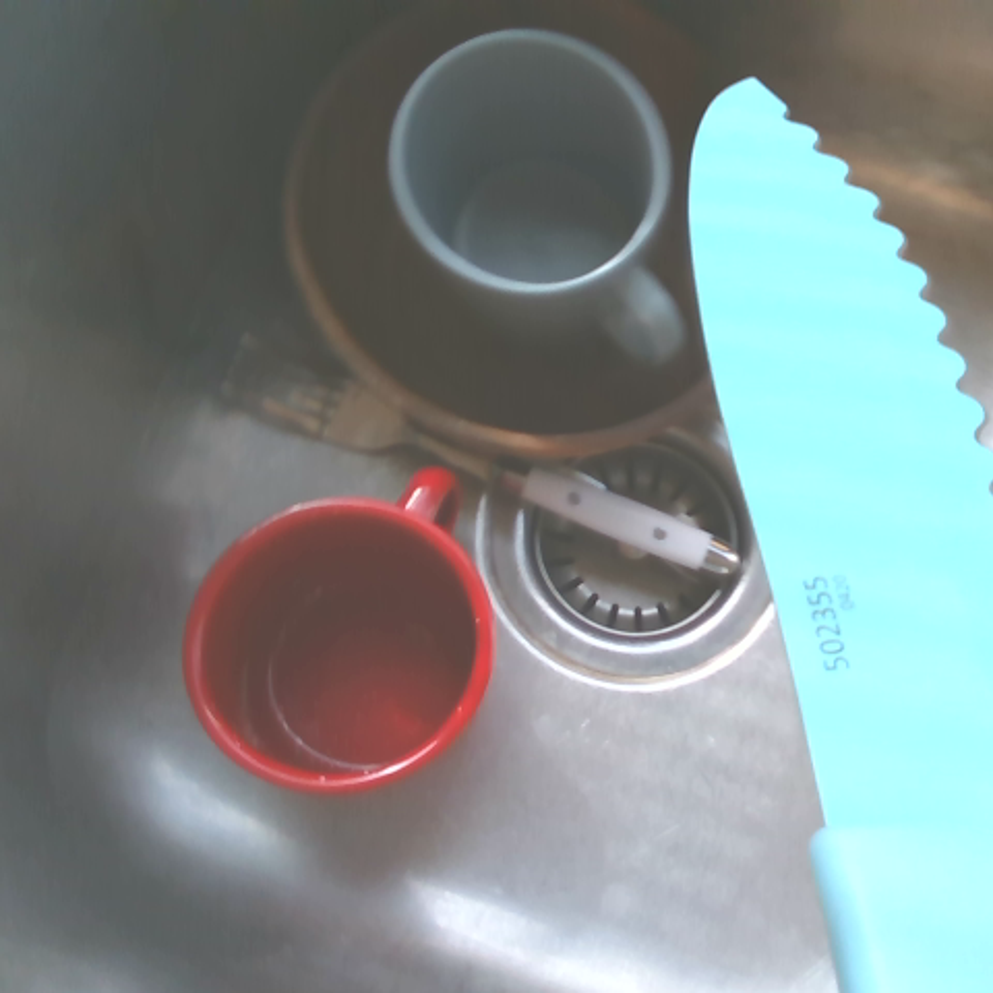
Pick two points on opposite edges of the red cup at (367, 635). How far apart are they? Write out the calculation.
Actual size ≈ 9.0 cm
Endpoints: (189, 690), (490, 599)
Size in pixels = √((490 - 189)² + (690 - 599)²) = 314 px
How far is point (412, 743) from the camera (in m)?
0.440
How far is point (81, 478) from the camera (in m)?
0.425
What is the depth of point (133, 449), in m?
0.445
